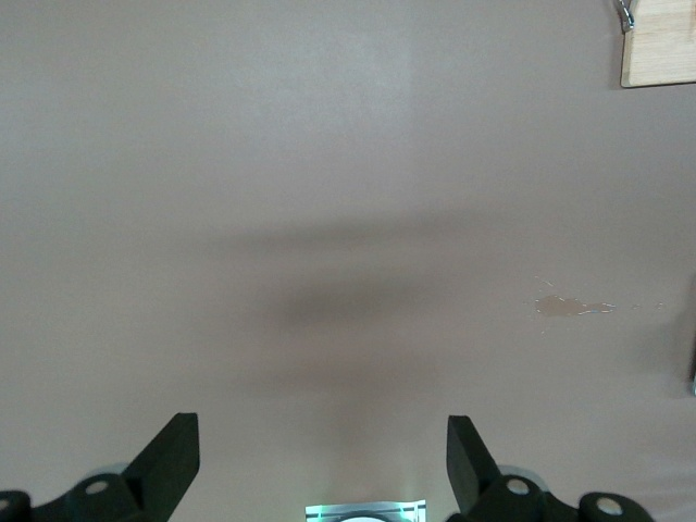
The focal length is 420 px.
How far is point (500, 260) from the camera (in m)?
0.559
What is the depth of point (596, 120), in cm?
50.7
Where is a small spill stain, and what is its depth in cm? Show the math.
Pixel: (551, 307)
Opposite edges: (536, 305), (611, 305)
Size in pixels = 611 - 536 = 75 px
Actual size ≈ 10.6 cm
Depth = focal length · actual size / size in pixels = 420 · 10.6 / 75 = 59.4 cm
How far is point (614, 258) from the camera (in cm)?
56.1
